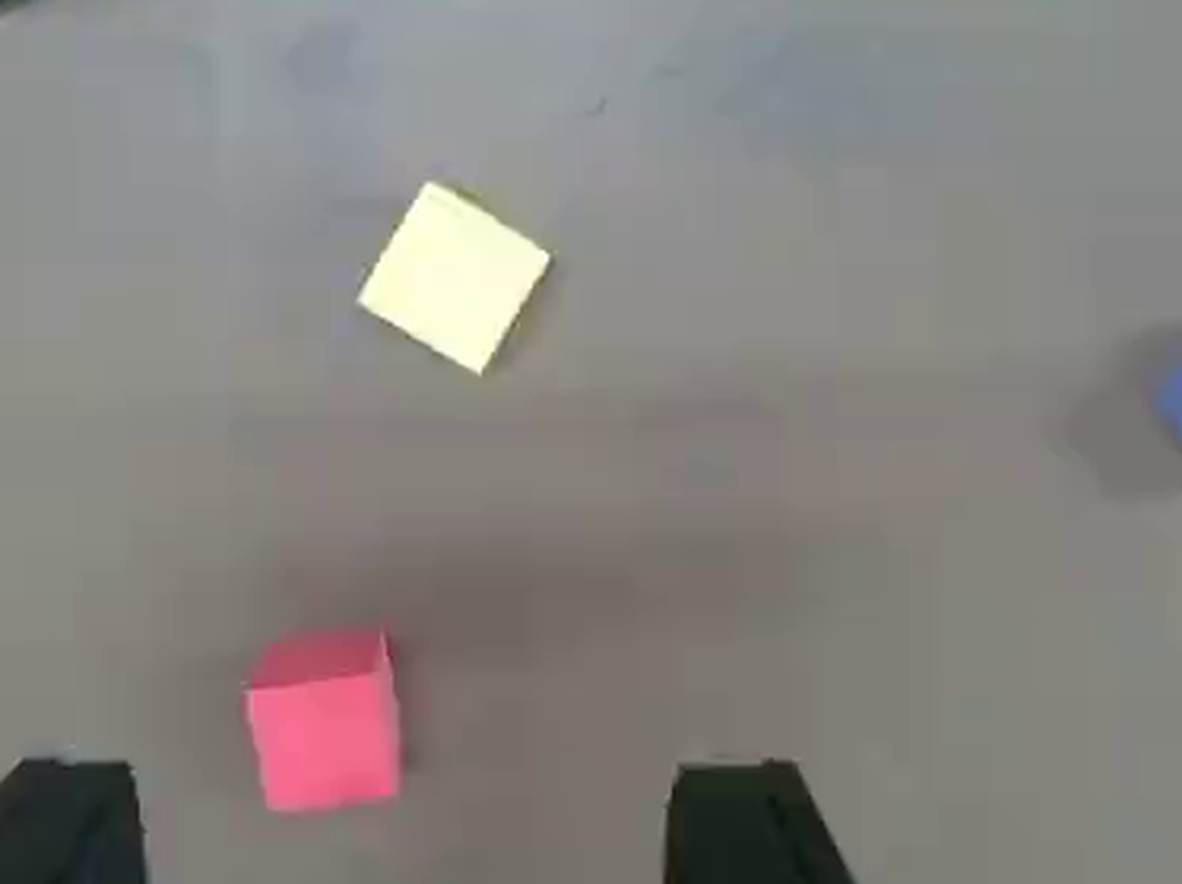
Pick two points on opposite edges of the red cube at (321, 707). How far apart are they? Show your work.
Actual size ≈ 8.7 cm
Opposite edges: (315, 631), (331, 811)
Apparent size = √((331 − 315)² + (811 − 631)²) = 181 px
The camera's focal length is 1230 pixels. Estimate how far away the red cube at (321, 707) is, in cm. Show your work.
Distance = focal length × actual size ÷ apparent size = 1230 × 8.7 ÷ 181 = 59.1 cm
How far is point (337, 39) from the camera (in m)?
0.563
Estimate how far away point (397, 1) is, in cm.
56.0
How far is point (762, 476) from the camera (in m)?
0.602
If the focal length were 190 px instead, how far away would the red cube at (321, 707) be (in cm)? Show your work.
Distance = focal length × actual size ÷ apparent size = 190 × 8.7 ÷ 181 = 9.1 cm
